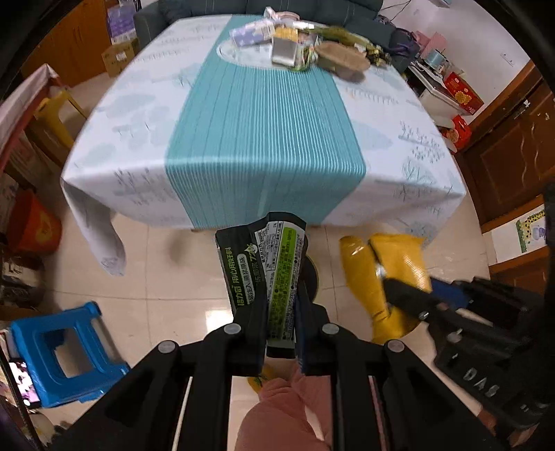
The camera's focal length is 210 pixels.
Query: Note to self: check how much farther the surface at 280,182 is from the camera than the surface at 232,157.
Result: 0.035 m
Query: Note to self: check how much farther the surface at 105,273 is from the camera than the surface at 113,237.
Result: 0.387 m
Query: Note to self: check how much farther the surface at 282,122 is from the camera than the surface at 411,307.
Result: 0.133 m
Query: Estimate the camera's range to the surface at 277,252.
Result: 0.111 m
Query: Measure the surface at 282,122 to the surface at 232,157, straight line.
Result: 0.081 m
